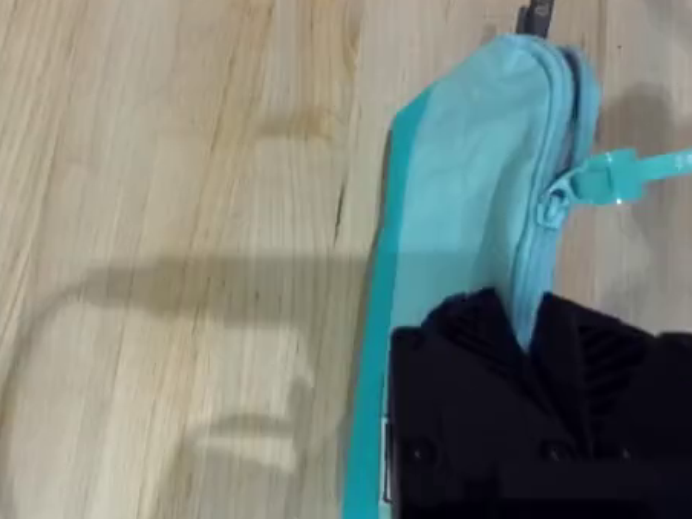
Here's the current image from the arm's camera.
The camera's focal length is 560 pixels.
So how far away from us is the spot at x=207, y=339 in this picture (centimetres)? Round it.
About 27 centimetres.
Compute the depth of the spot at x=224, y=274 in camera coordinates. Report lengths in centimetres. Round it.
About 27 centimetres.
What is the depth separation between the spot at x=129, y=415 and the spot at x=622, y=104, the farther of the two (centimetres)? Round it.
About 4 centimetres.
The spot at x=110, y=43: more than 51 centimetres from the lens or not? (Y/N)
N.
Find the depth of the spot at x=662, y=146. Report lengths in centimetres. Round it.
About 30 centimetres.
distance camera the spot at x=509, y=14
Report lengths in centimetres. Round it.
About 30 centimetres.
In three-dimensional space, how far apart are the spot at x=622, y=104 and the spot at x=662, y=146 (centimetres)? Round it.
About 3 centimetres.
